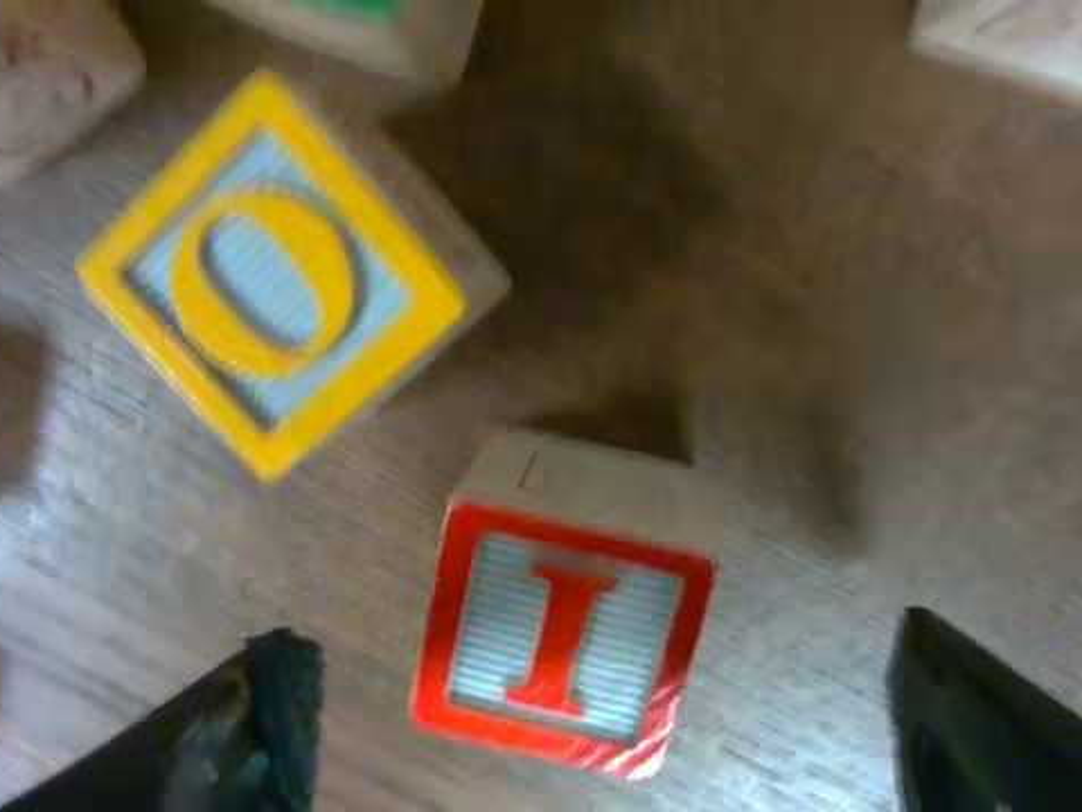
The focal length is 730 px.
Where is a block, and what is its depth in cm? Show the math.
Location: (291, 271)
Opposite edges: (180, 154), (397, 387)
Apparent span = √((397 - 180)² + (387 - 154)²) = 318 px
Actual span ≈ 3.1 cm
Distance = focal length × actual span / apparent span = 730 × 3.1 / 318 = 7.1 cm
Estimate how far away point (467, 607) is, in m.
0.081
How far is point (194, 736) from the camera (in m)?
0.069
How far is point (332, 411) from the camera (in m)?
0.077
